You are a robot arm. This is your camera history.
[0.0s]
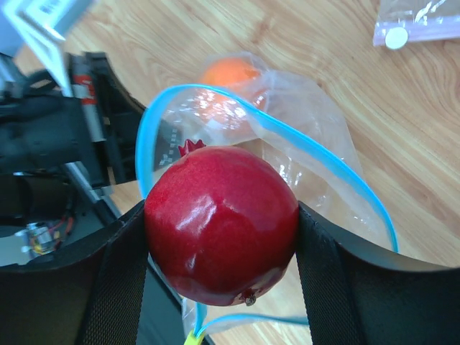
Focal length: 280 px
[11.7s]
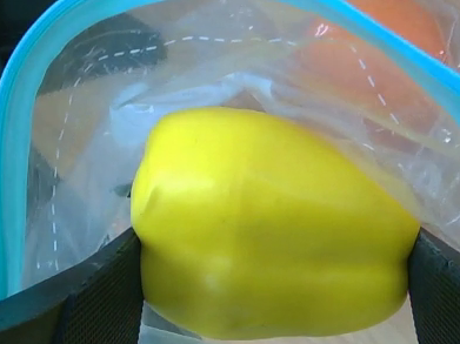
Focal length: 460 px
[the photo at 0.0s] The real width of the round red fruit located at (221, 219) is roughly 6.7 cm.
